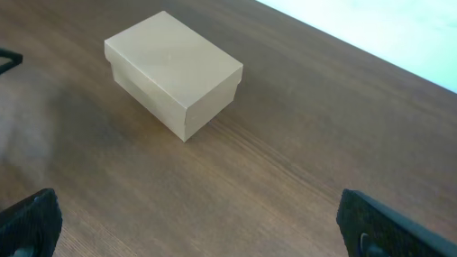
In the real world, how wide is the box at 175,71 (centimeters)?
21.5

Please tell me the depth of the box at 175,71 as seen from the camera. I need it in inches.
18.2

